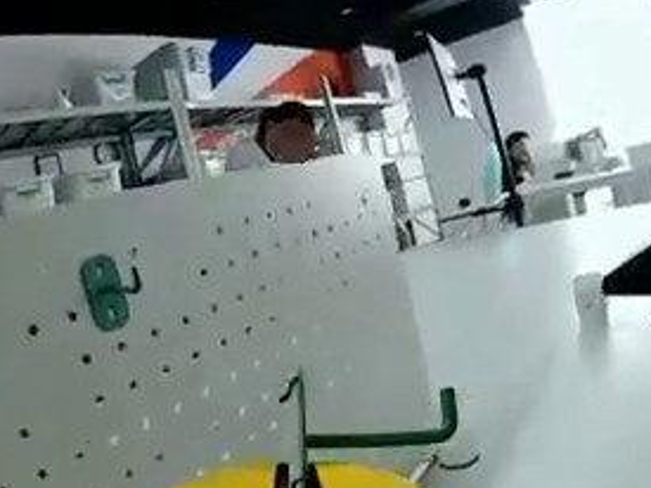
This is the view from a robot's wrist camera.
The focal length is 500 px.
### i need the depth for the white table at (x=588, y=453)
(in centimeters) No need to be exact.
~46 centimeters.

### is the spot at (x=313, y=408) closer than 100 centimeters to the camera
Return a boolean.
True

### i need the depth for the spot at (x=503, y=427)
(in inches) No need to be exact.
~23 inches.

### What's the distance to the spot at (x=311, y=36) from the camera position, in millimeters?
~4724 millimeters.

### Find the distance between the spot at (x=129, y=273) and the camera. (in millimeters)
~287 millimeters.

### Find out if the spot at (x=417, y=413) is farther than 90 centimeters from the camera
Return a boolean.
False

